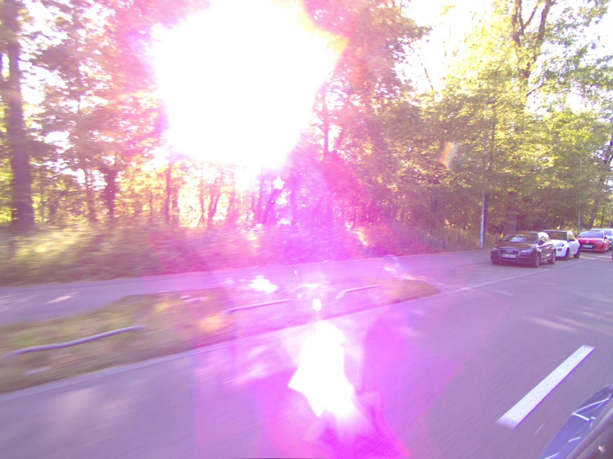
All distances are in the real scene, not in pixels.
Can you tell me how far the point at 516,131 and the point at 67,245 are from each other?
26516 millimetres

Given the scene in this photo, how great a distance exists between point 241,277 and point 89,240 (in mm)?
3963

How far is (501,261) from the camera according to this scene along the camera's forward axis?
17.1 metres

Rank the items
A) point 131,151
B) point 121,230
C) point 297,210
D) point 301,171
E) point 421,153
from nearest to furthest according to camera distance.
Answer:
1. point 121,230
2. point 301,171
3. point 131,151
4. point 421,153
5. point 297,210

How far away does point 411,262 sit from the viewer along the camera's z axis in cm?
1461

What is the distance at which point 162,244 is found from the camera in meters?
9.71

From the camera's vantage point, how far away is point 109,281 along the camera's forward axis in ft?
26.9

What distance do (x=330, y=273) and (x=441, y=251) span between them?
10.3 m

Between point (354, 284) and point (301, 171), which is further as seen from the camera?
point (301, 171)

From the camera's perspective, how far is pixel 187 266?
33.1ft

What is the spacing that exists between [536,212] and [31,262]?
39.4m

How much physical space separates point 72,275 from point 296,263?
6.51m

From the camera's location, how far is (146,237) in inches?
385

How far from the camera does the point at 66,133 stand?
53.1 ft

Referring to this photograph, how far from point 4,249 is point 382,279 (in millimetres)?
8917

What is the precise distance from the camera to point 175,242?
1016cm

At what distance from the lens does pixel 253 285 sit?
858 cm

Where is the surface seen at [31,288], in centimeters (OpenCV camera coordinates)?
(-540, 112, 711)

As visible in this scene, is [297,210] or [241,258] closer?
[241,258]

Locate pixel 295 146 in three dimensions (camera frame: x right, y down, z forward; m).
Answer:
(-0.38, -2.77, 13.21)

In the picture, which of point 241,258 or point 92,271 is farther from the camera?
point 241,258

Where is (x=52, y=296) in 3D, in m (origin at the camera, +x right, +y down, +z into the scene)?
(-4.63, 1.18, 6.62)

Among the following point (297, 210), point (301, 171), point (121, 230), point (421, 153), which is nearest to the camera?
point (121, 230)
